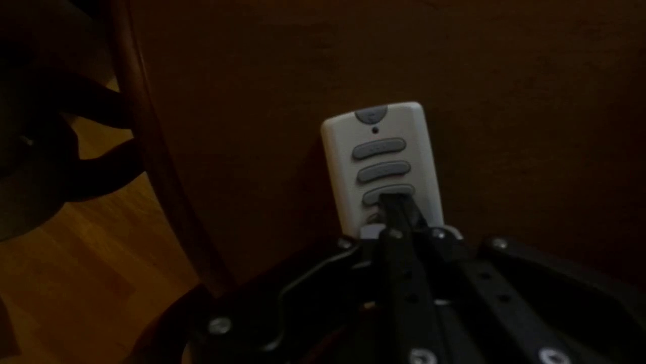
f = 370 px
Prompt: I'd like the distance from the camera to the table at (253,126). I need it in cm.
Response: Roughly 19.5 centimeters.

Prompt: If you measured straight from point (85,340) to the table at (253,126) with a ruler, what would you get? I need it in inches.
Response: Roughly 43.0 inches.

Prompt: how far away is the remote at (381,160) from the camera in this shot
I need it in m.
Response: Roughly 0.176 meters.

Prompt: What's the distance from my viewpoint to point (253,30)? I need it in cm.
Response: Roughly 19.1 centimeters.

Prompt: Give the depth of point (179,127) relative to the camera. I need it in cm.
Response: Roughly 19.6 centimeters.

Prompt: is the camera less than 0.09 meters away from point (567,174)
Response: Nope.

